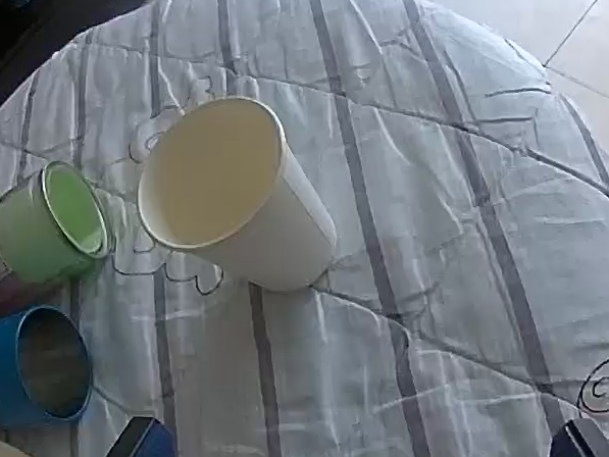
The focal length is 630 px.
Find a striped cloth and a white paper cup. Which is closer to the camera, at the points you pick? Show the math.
Striped cloth: pixel (361, 427), depth ≈ 28.0 cm
White paper cup: pixel (225, 193), depth ≈ 25.0 cm
Depths: 25.0 < 28.0
Closer: white paper cup
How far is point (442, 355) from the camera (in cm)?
28.2
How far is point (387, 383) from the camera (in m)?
0.286
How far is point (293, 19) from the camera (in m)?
0.402
